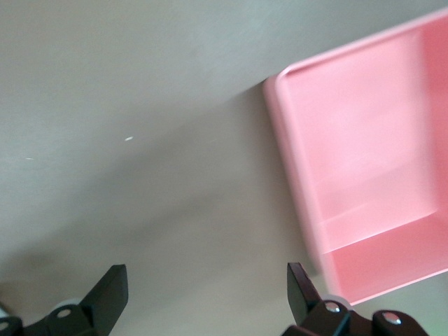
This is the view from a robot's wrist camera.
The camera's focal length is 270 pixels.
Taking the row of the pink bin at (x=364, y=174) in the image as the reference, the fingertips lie below it.
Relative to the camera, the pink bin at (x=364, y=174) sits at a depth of 0.42 metres.
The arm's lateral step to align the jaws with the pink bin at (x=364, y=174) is 0.23 metres right.
